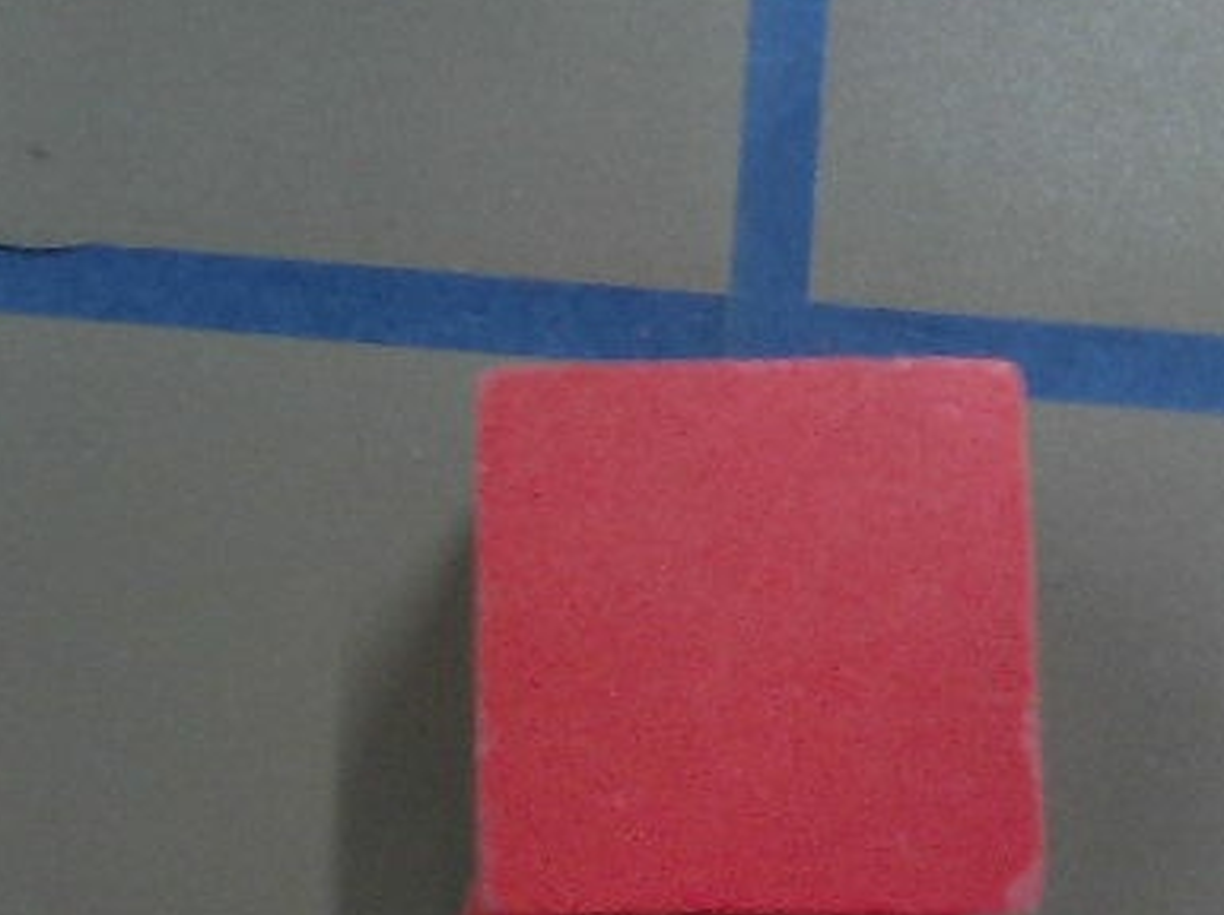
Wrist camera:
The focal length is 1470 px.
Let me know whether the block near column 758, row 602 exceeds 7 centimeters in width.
no
